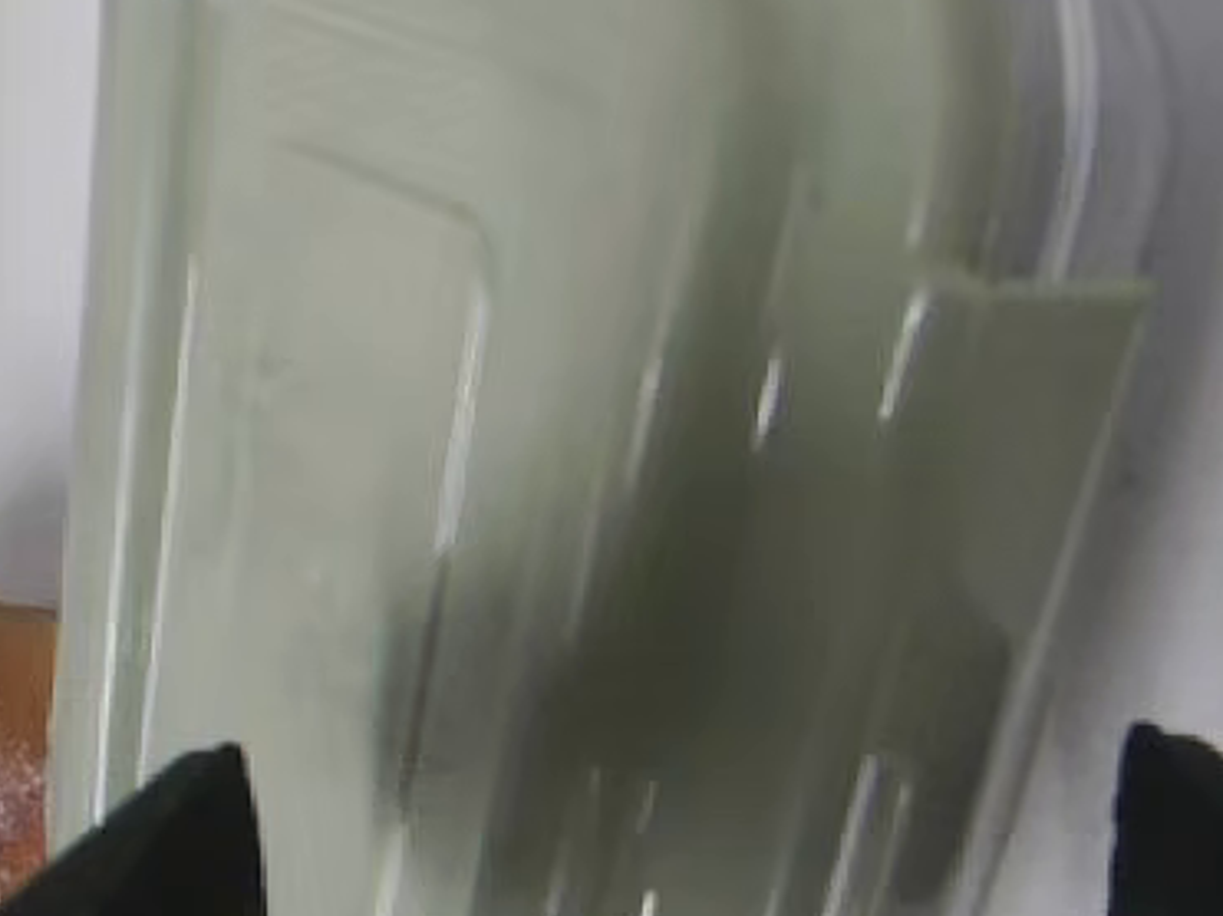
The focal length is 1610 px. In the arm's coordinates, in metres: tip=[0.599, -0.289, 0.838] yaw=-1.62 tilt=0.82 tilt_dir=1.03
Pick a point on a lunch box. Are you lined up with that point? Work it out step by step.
Lunch box: at (555, 538)
Where the gripper would land if lowered straight down: (681, 848)
Error right in the picture: about -0.002 m
Error up in the picture: about 0.024 m
Picture right, in the arm's axes = (cos(yaw), sin(yaw)) = (cos(-1.62), sin(-1.62)) = (-0.049, -0.999)
Picture up, in the arm's axes = (-sin(yaw), cos(yaw)) = (0.999, -0.049)
Move = error right * picture right + error up * picture up = -0.002 * (-0.049, -0.999) + 0.024 * (0.999, -0.049) = (0.024, 0.001) m
New position = tip + move = (0.599, -0.289) + (0.024, 0.001) = (0.623, -0.288) m
Distance to move = sqrt(0.024^2 + 0.001^2) = 0.024 m
Lined up (within 0.02 m)? 0.024 >= 0.02, so no
